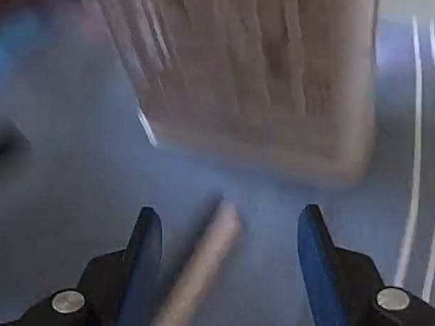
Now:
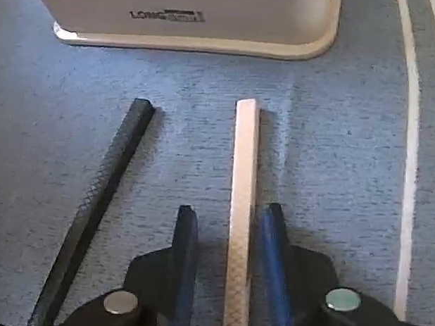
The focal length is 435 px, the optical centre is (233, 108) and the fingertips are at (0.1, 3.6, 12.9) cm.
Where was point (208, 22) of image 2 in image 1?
[270, 144]
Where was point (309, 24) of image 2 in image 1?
[346, 164]
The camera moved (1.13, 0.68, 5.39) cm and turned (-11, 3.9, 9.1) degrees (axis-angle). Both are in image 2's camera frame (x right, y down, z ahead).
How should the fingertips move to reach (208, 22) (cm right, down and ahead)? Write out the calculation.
In image 1: (270, 144)
Lens distortion: small
With the camera's turn undone = (270, 144) rotated by (11, -3.9, -9.1) degrees = (239, 57)
Parallax in y = 57 - 22 = 35 px
Pixels from centre = 57 - 108 = -51 px
Depth = (focal length * move down - pixels from centre * move ahead) / parallax = (435 * 0.68 - (-51) * 5.39) / 35 = (295.8 - (-274.89)) / 35 = 570.69 / 35 = 16.3 cm
Right of the camera = (x - centre x) * depth / focal length = (208 - 233) * 16.3 / 435 = -0.9 cm
Down from the camera = (y - centre y) * depth / focal length = (22 - 108) * 16.3 / 435 = -3.2 cm
Offset = (right, down, depth) - fingertips = (-0.9, -3.2, 16.3) - (0.1, 3.6, 12.9) = (-1.0, -6.8, 3.4) cm
Would the fingertips close on that exact spot? no
